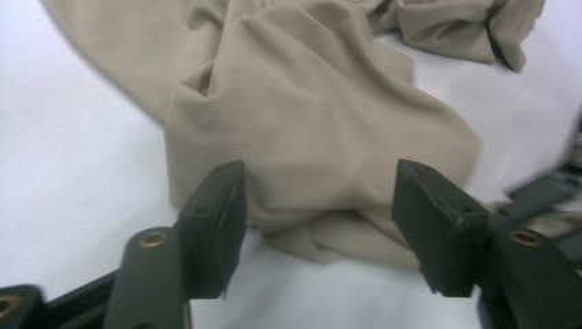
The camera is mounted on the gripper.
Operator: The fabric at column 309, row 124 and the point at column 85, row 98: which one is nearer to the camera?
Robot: the fabric at column 309, row 124
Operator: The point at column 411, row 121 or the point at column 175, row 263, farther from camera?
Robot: the point at column 411, row 121
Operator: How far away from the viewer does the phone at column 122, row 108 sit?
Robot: not in frame
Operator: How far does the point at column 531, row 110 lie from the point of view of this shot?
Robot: 7.9in
